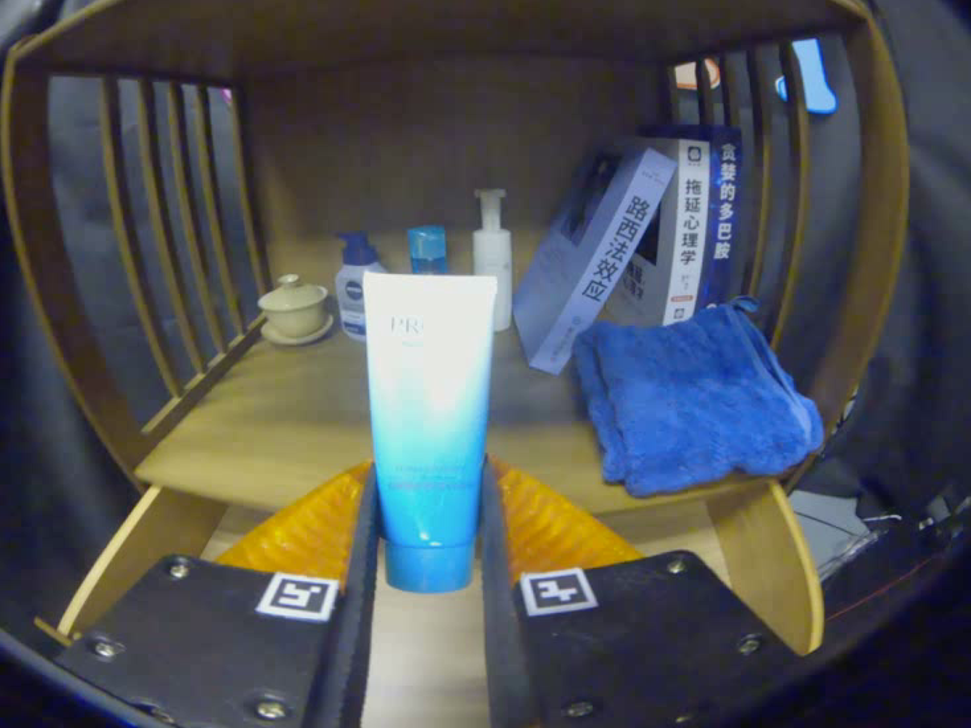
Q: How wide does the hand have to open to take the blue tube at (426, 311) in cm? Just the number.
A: 3.4
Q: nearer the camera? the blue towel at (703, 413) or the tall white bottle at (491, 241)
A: blue towel
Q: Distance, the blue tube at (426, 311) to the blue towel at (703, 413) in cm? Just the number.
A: 23.3
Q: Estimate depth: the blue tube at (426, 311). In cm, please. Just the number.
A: 12.2
